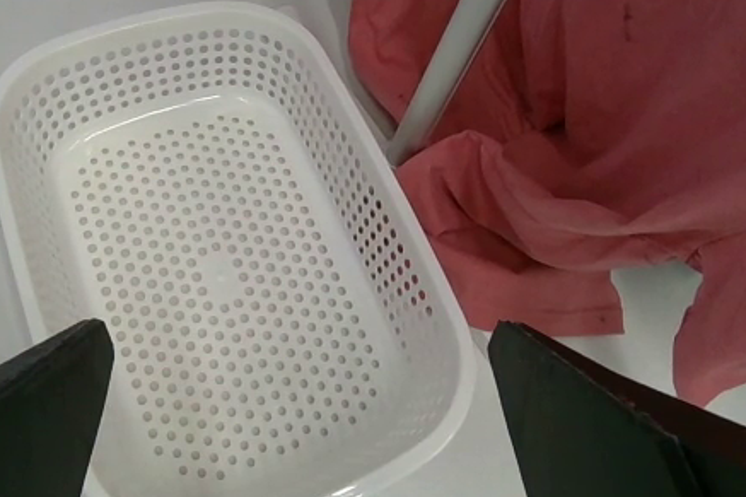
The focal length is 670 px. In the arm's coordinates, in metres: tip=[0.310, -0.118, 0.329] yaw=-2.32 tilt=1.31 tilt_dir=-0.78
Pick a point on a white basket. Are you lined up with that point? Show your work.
White basket: at (197, 192)
Where the gripper would land if it went straight down: (252, 490)
Offset right in the image ≈ -0.052 m
Offset up in the image ≈ 0.219 m
Image right, in the arm's axes = (cos(yaw), sin(yaw)) = (cos(-2.32), sin(-2.32)) = (-0.681, -0.732)
Image up, in the arm's axes = (-sin(yaw), cos(yaw)) = (0.732, -0.681)
Move = offset right × image right + offset up × image up = -0.052 × (-0.681, -0.732) + 0.219 × (0.732, -0.681) = (0.196, -0.111) m
Goal = tip + move = (0.310, -0.118) + (0.196, -0.111) = (0.506, -0.229) m
Distance to move = √(0.196² + (-0.111)²) = 0.225 m
Lined up (within 0.02 m)? 0.225 ≥ 0.02, so no
